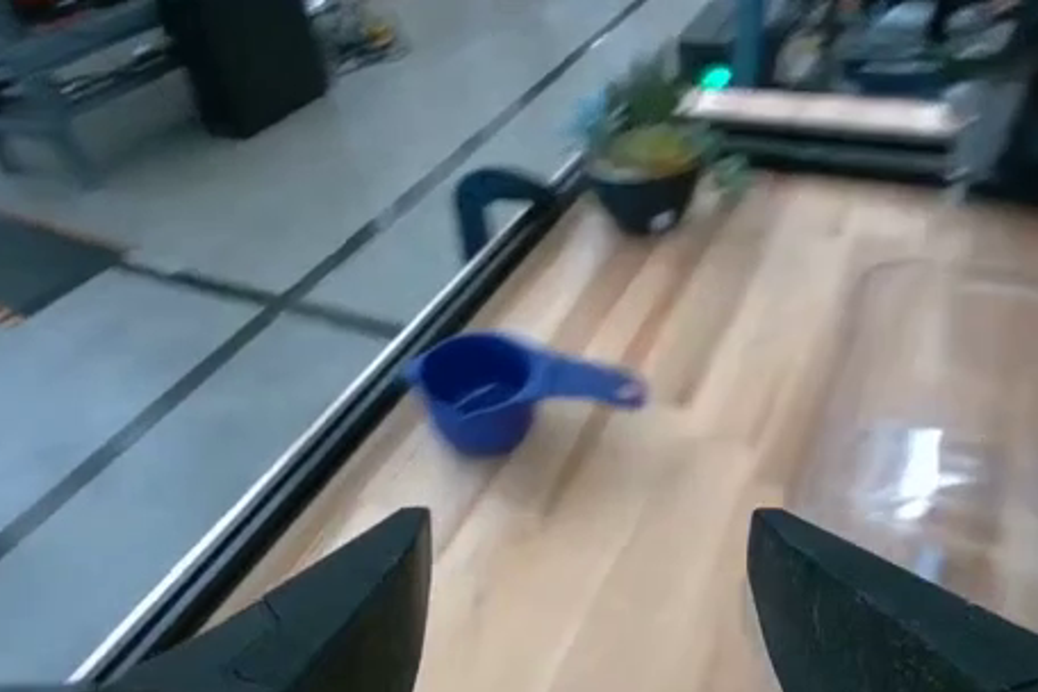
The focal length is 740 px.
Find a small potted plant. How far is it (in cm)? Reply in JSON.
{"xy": [652, 151], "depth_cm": 58.2}
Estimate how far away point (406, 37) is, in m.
4.217
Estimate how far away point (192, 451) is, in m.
1.823
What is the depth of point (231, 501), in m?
1.672
